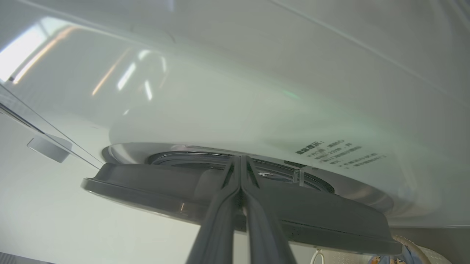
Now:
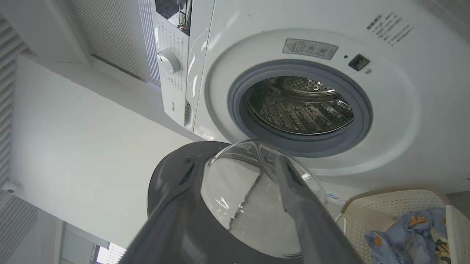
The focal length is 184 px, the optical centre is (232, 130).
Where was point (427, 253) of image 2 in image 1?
out of view
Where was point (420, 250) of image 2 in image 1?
out of view
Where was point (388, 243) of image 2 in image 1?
out of view
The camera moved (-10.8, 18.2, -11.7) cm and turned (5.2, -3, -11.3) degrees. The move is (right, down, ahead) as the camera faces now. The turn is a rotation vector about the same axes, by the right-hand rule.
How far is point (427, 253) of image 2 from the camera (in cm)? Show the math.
In image 1: out of view, so can't triangulate
Estimated depth ≈ 37.3 cm
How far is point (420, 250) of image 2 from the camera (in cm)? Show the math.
In image 1: out of view, so can't triangulate
Estimated depth ≈ 38.6 cm
